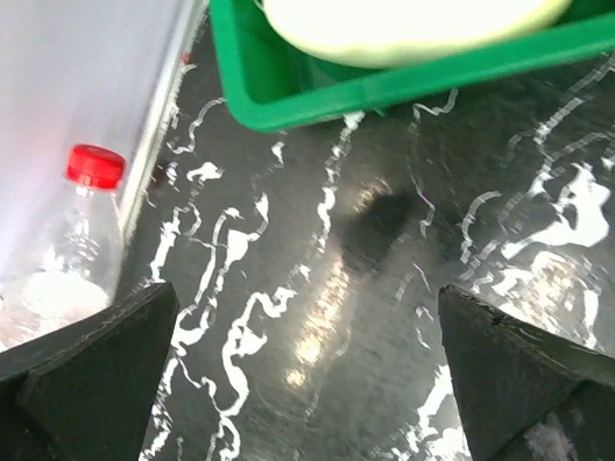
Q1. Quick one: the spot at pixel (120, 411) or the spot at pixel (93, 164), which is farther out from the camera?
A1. spot at pixel (93, 164)

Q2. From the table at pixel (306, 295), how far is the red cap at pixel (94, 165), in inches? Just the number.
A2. 5.8

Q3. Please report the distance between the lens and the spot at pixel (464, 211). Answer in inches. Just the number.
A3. 9.4

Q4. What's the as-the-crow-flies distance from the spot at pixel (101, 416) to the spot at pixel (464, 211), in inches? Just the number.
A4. 7.8

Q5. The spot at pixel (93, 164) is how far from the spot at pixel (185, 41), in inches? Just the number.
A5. 3.7

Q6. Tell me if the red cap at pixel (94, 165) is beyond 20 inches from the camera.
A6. No

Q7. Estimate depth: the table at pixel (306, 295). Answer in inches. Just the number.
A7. 10.7

